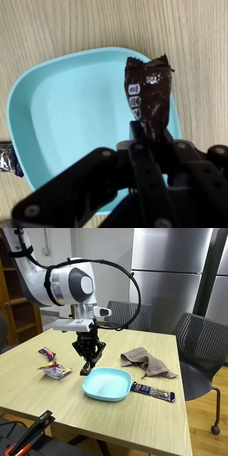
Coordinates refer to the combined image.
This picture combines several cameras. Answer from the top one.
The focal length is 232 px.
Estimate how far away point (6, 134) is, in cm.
31.0
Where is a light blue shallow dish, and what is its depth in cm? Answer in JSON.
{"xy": [71, 111], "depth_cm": 28.7}
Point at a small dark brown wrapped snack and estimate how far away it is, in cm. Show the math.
Location: (149, 92)
Edge pixels: (126, 95), (169, 100)
Span in pixels = √((169 - 126)² + (100 - 95)²) = 43 px
Real span ≈ 2.6 cm
Depth = focal length × real span / span in pixels = 232 × 2.6 / 43 = 14.0 cm
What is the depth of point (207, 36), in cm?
24.4
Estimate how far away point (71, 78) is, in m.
0.277
